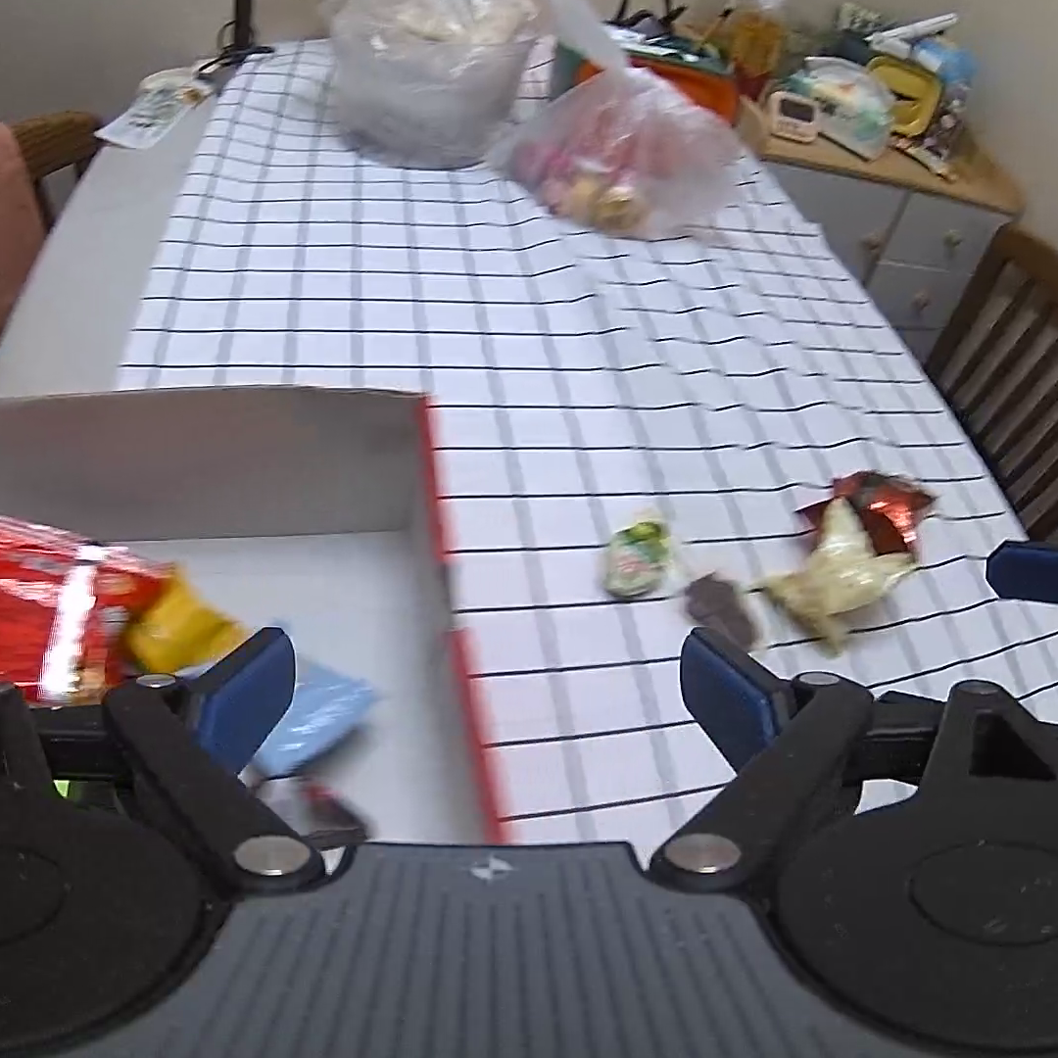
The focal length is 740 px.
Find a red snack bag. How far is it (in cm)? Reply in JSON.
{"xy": [45, 605], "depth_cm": 27.6}
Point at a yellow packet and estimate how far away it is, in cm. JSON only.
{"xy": [177, 625], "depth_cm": 32.5}
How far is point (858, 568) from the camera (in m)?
0.374
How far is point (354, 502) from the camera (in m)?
0.382
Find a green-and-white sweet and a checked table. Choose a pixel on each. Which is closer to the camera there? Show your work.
Green-and-white sweet: pixel (636, 558), depth ≈ 40.5 cm
Checked table: pixel (497, 321), depth ≈ 54.8 cm
Compare the depths: 40.5 < 54.8
Answer: green-and-white sweet
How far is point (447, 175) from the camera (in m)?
0.690
